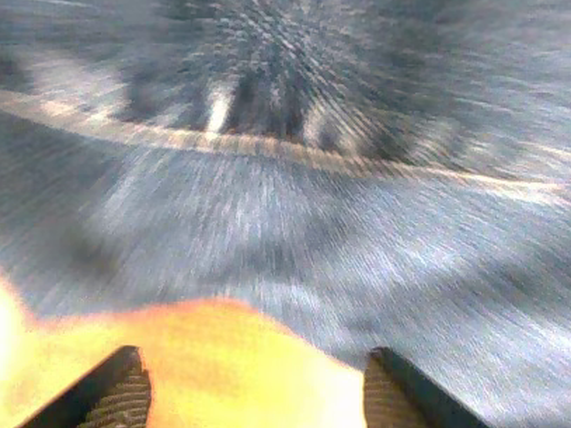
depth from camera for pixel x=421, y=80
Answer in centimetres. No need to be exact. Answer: That's 8 centimetres.
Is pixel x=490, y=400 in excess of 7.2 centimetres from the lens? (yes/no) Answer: Yes
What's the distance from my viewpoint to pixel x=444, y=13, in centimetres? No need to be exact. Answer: It's 8 centimetres away.
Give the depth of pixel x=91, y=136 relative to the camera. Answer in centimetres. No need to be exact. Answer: 10 centimetres.
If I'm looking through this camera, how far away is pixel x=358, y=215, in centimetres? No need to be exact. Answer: Depth: 11 centimetres.
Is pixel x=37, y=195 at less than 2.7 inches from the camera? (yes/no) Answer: No
